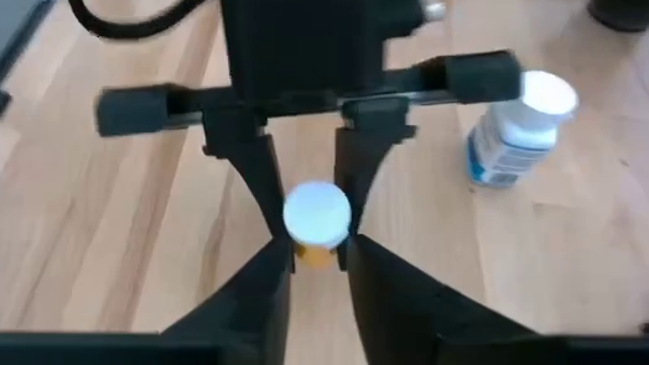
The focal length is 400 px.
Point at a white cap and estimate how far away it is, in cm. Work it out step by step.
Pixel: (317, 209)
Opposite edges: (284, 209), (351, 218)
Span in the image = √((351 − 284)² + (218 − 209)²) = 68 px
Actual span ≈ 2.6 cm
Distance = focal length × actual span / span in the image = 400 × 2.6 / 68 = 15.3 cm
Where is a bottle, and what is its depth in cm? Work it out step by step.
Pixel: (513, 137)
Opposite edges: (471, 176), (565, 82)
Span in the image = √((565 − 471)² + (176 − 82)²) = 133 px
Actual span ≈ 8.9 cm
Distance = focal length × actual span / span in the image = 400 × 8.9 / 133 = 26.8 cm
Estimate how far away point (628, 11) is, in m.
0.403
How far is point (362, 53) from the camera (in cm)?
11.5
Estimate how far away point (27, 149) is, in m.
0.330
